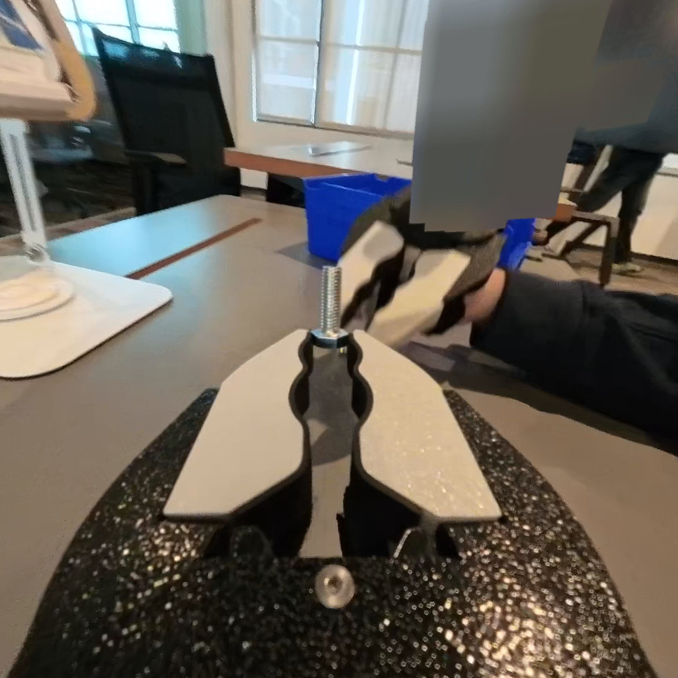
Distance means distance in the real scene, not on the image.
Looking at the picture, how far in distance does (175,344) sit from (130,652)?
0.273m

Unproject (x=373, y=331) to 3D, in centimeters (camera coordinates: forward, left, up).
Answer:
(17.5, -1.8, 0.4)

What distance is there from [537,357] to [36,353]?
1.304ft

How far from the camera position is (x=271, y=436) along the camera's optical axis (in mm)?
78

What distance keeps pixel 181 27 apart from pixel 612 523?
4.732 m

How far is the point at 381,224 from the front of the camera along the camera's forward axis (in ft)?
0.734

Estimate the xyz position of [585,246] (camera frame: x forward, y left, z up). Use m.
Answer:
(3.694, -2.670, 0.992)

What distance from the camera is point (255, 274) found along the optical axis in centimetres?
43.3

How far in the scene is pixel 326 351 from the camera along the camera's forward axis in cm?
30.4

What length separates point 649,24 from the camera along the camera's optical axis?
196.8cm

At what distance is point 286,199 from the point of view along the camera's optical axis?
0.955 meters

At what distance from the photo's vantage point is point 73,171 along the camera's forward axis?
273.1cm

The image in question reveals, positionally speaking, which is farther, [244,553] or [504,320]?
[504,320]

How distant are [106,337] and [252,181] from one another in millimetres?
4350

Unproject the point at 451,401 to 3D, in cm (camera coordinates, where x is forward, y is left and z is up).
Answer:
(9.1, -3.1, -1.8)

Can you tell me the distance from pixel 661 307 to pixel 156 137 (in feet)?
4.916

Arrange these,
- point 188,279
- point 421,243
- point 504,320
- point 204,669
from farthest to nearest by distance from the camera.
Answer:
point 188,279
point 504,320
point 421,243
point 204,669

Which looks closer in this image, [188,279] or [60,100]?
[60,100]

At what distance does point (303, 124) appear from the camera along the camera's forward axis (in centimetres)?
383.2

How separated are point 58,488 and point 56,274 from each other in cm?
29.0

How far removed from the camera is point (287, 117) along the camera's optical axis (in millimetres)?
3874

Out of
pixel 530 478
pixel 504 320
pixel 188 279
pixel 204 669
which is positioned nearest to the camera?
pixel 204 669
